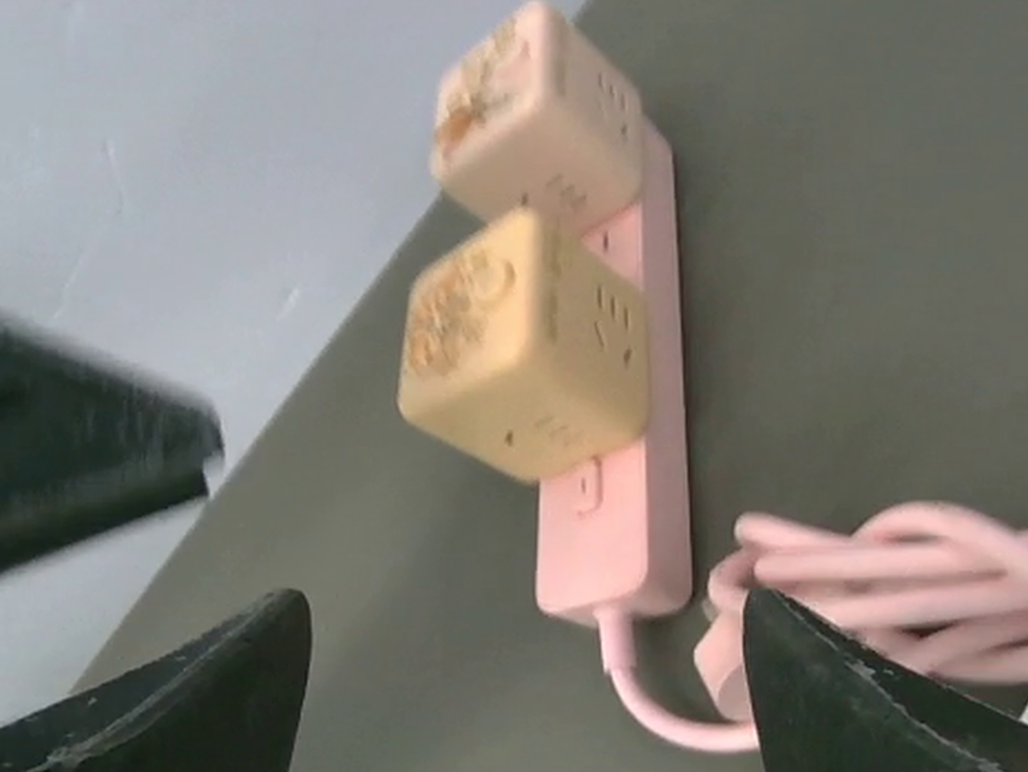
Prompt: How wide do my fingers need to spread to hold the adapter @ (x=536, y=111)?
Response: about 76 mm

